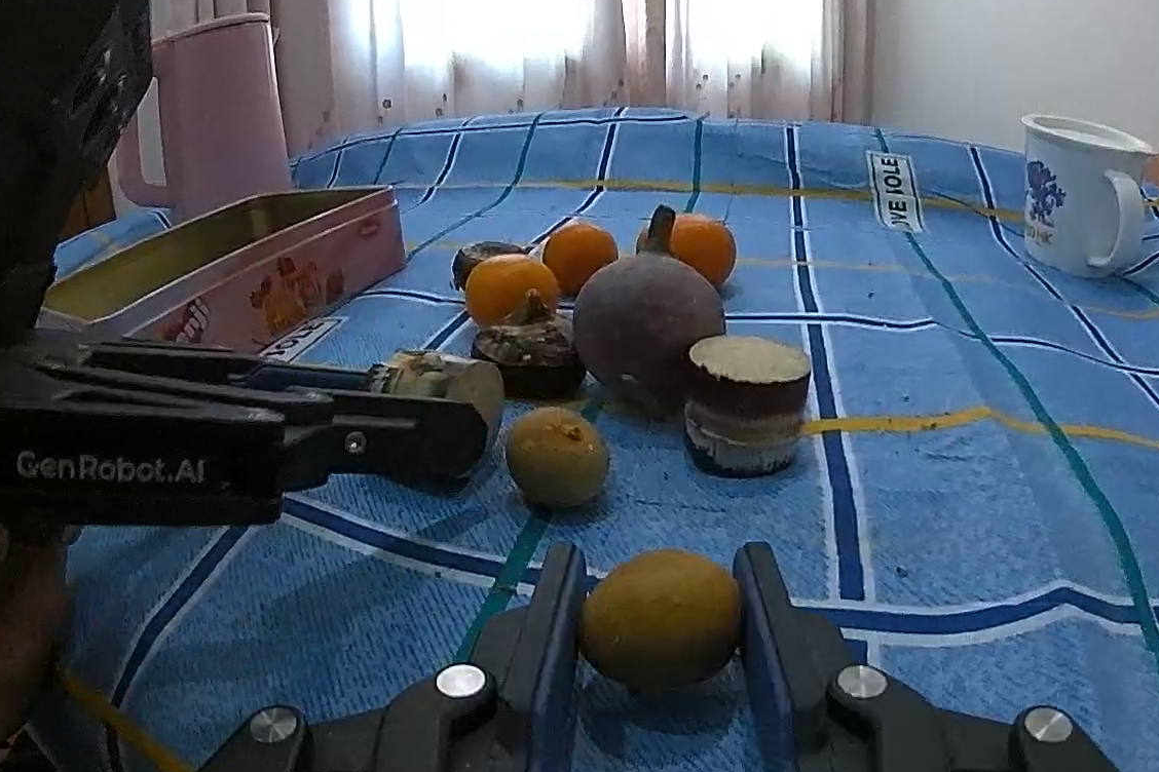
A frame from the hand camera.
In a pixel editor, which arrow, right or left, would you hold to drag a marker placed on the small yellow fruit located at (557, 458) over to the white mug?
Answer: right
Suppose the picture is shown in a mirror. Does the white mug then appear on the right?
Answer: no
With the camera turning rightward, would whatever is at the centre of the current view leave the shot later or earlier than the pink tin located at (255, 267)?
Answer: later
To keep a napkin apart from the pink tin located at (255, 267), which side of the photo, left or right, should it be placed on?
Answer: right
